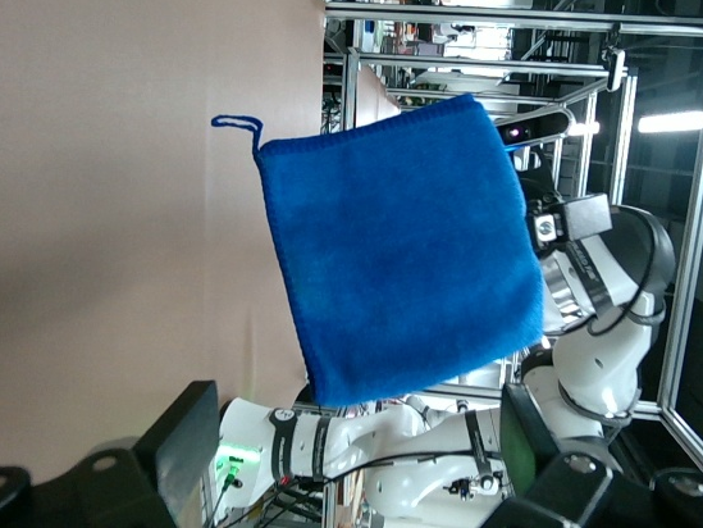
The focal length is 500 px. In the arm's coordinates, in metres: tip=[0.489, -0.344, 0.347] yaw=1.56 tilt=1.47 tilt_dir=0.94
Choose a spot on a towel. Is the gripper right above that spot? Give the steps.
Towel: at (400, 247)
Going straight down, the gripper lands: left of the picture
Error right in the picture ≈ 0.131 m
Error up in the picture ≈ -0.046 m
Picture right, in the arm's axes = (cos(yaw), sin(yaw)) = (cos(1.56), sin(1.56)) = (0.011, 1.000)
Picture up, in the arm's axes = (-sin(yaw), cos(yaw)) = (-1.000, 0.011)
Move = error right * picture right + error up * picture up = 0.131 * (0.011, 1.000) + (-0.046) * (-1.000, 0.011) = (0.047, 0.130) m
Goal = tip + move = (0.489, -0.344) + (0.047, 0.130) = (0.536, -0.214) m
Length of the move = sqrt(0.047^2 + 0.130^2) = 0.138 m
Lined up (within 0.02 m)? 0.138 >= 0.02, so no
